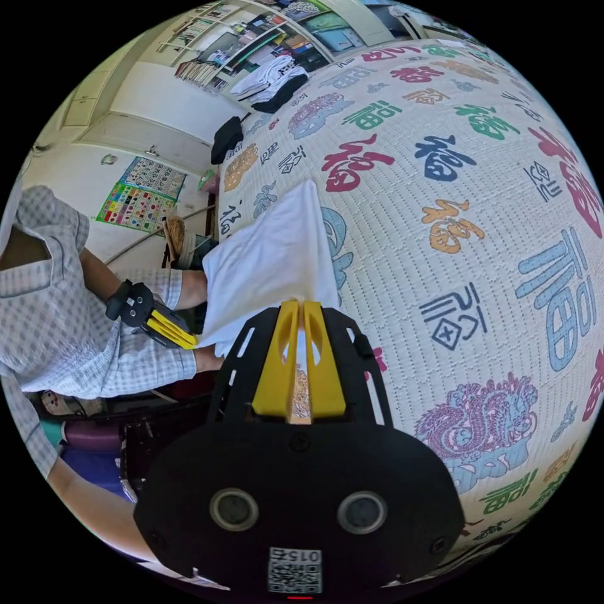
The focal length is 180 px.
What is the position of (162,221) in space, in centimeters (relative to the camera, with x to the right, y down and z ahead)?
(-90.9, -55.9, 87.0)

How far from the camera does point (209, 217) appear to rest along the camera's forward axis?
150.3cm

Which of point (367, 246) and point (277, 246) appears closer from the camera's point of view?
point (367, 246)

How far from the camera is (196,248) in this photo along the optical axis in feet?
3.362

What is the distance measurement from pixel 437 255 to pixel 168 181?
2.125 meters

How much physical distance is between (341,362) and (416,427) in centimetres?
15.9

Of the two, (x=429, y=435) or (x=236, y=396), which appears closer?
(x=236, y=396)

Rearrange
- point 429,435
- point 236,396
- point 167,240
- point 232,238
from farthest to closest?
point 167,240, point 232,238, point 429,435, point 236,396

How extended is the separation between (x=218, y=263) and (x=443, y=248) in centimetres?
38.0

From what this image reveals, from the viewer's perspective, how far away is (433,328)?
14.1cm

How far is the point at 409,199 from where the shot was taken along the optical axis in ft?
0.508

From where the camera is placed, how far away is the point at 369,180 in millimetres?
185

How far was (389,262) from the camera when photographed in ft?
0.562

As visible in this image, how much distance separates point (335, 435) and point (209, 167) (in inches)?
102.48

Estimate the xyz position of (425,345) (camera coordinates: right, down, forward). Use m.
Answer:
(0.121, 0.037, 0.145)

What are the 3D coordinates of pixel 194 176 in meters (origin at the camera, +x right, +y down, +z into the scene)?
(-1.176, -1.432, 1.429)

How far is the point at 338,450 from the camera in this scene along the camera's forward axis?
1.65 inches

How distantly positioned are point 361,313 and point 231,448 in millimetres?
177

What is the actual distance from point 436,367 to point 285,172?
38.7cm

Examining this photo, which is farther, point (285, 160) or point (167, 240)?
point (167, 240)

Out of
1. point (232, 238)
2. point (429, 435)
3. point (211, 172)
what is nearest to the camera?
point (429, 435)

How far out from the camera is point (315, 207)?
22.8 cm

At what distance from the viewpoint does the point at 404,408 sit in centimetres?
14.9
